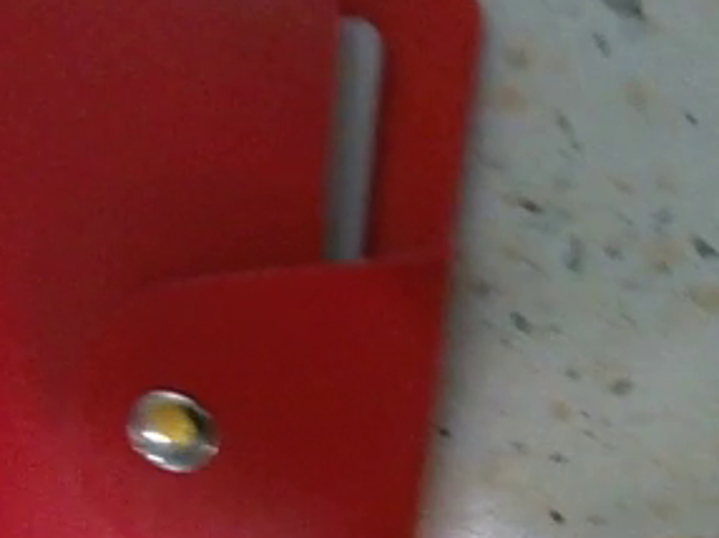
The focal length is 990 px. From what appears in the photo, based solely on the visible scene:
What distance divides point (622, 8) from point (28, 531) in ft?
0.31

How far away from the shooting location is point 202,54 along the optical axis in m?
0.10

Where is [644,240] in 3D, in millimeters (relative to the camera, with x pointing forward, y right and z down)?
(112, 31, -3)

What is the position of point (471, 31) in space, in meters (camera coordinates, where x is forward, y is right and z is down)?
(0.107, 0.012, -0.026)

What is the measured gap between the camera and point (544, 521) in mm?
121

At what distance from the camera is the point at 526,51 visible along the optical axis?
0.363 feet

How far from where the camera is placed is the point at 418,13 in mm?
107

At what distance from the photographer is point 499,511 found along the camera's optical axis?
123 millimetres

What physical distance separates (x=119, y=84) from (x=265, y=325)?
32 millimetres

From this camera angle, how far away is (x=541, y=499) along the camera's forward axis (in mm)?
121

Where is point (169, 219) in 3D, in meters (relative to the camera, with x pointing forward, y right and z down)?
(0.110, -0.022, -0.006)

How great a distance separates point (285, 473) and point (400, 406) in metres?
0.01

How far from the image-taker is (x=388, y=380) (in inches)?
4.27

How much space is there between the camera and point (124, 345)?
0.365 feet

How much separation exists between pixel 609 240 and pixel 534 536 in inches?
1.46

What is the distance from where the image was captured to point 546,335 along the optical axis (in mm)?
117
